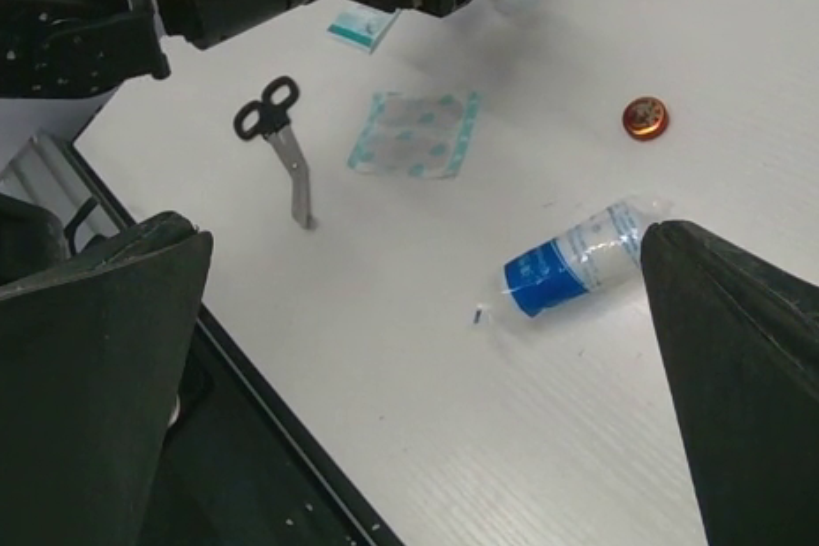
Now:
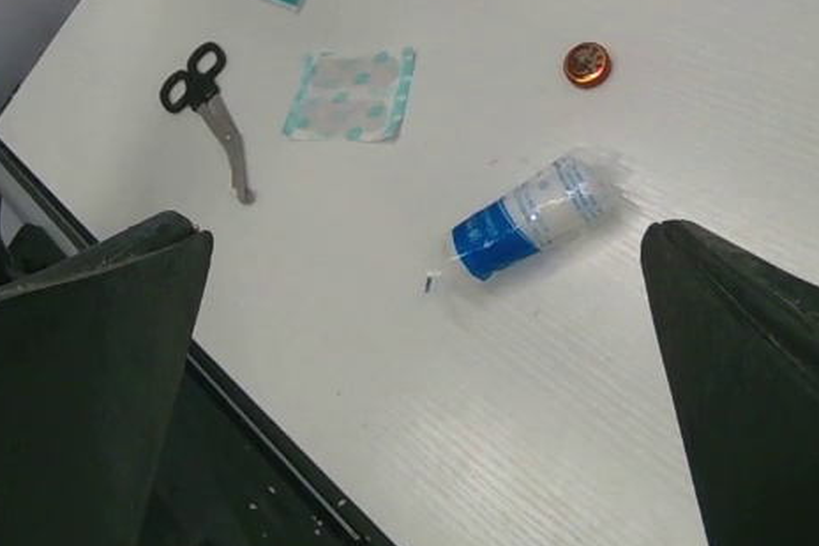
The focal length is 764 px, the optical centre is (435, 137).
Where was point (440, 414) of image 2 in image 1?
[480, 445]
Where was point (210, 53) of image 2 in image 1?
[284, 87]
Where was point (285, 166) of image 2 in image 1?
[347, 197]
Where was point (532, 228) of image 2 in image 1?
[582, 269]
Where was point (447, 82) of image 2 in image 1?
[508, 126]
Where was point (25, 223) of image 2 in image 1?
[96, 234]
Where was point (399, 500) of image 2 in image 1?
[434, 527]
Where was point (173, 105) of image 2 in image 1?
[246, 132]
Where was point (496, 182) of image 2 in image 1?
[550, 224]
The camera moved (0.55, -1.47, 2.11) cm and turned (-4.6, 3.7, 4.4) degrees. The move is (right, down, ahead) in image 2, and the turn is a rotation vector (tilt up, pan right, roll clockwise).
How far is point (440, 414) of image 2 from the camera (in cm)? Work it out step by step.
Same point in image 1: (480, 445)
Lens distortion: small
Without the rotation = (480, 445) rotated by (4.6, -3.7, -4.4) degrees = (451, 373)
Shift in y = 373 - 414 = -41 px
Pixels from centre = 373 - 137 = 236 px
Depth = (focal length × move down - pixels from centre × move ahead) / shift = (764 × (-1.47) - 236 × 2.11) / (-41) = (-1123.08 - 497.96) / (-41) = -1621.04 / (-41) = 39.5 cm
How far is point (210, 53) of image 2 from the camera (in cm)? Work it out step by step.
Same point in image 1: (284, 87)
Lens distortion: small
Without the rotation = (284, 87) rotated by (4.6, -3.7, -4.4) degrees = (225, 38)
Shift in x = 225 - 210 = 15 px
Pixels from centre = 225 - 435 = -210 px
Depth = (focal length × move right - pixels from centre × move ahead) / shift = (764 × 0.55 - (-210) × 2.11) / 15 = (420.2 - (-443.1)) / 15 = 863.3 / 15 = 57.6 cm
